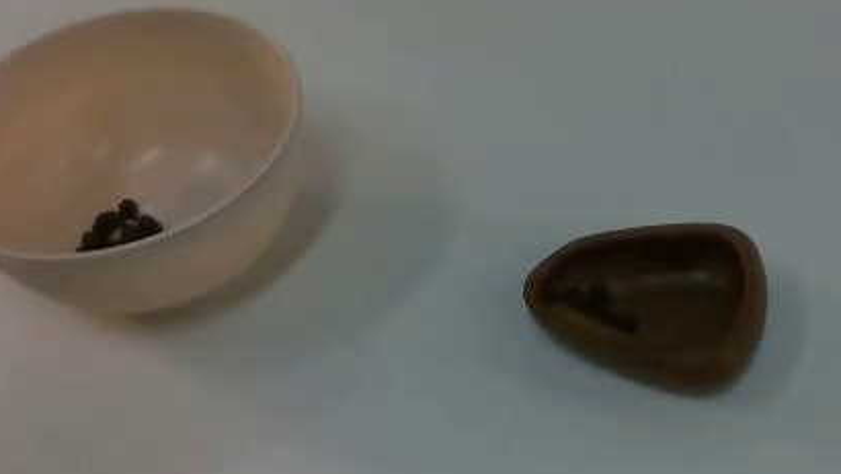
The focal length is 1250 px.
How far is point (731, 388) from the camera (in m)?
0.477
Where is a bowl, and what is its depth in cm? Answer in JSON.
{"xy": [117, 122], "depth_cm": 56.0}
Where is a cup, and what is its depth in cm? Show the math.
Pixel: (653, 298)
Opposite edges: (528, 309), (766, 309)
Apparent size = 766 − 528 = 238 px
True size ≈ 9.2 cm
Depth = focal length × true size / apparent size = 1250 × 9.2 / 238 = 48.3 cm
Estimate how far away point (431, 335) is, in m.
0.503
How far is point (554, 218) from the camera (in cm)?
54.1
